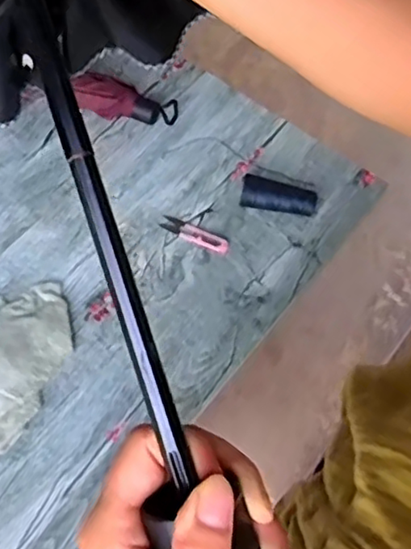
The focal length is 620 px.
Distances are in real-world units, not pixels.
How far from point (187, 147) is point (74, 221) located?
207 mm

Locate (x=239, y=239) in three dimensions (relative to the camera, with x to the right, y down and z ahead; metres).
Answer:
(0.045, -0.050, 0.853)

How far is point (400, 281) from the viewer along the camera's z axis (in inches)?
55.99

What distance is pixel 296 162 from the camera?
916 millimetres

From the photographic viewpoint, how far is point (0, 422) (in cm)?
73.2

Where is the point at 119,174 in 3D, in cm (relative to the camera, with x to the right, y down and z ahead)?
(-12.8, -14.9, 88.6)

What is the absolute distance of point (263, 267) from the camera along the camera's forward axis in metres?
0.84

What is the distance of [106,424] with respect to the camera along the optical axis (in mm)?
757

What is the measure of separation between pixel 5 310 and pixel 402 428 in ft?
1.91

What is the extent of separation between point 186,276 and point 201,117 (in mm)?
272

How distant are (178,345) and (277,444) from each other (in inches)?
20.97

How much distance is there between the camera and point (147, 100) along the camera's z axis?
92.1 cm

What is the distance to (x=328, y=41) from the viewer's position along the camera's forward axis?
13.22 inches

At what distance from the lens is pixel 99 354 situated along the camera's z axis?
789mm

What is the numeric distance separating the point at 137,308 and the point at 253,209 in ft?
2.06

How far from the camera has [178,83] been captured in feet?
3.17

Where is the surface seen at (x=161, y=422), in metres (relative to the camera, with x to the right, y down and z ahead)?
(-0.018, 0.057, 0.251)
